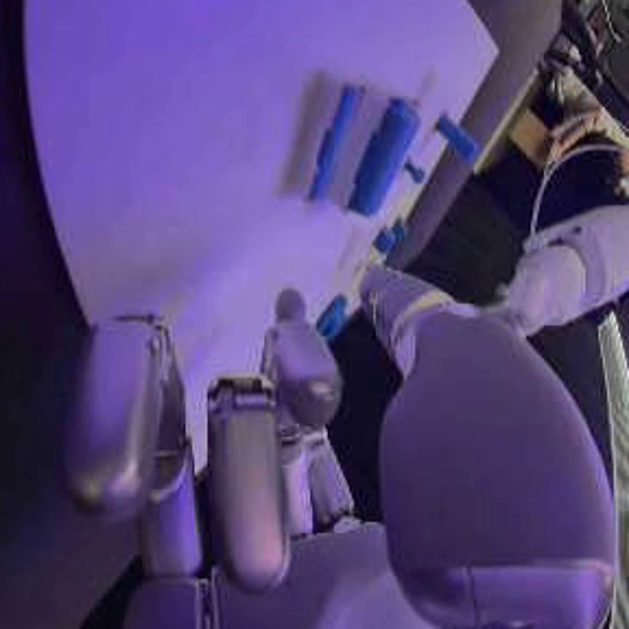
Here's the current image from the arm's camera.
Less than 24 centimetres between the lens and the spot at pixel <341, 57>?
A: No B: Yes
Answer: B
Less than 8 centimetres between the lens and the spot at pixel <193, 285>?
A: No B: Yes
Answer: A
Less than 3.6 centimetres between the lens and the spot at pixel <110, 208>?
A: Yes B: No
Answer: B
